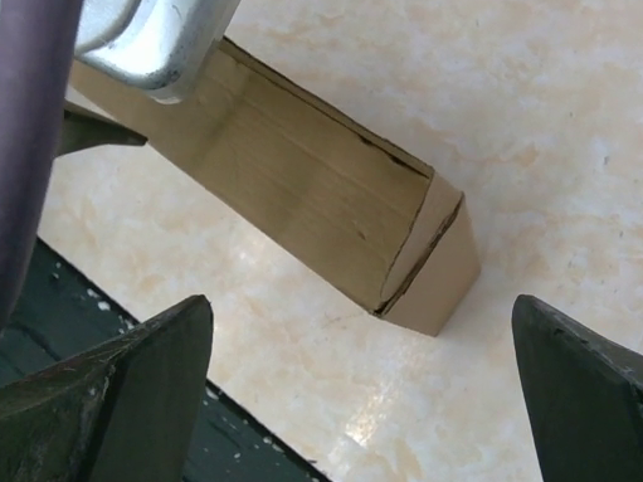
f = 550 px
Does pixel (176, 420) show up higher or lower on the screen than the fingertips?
lower

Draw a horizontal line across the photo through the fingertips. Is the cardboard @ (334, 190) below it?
no

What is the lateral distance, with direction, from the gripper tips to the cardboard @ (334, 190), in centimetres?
left: 1.4 cm

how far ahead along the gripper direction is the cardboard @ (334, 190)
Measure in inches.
3.4 in

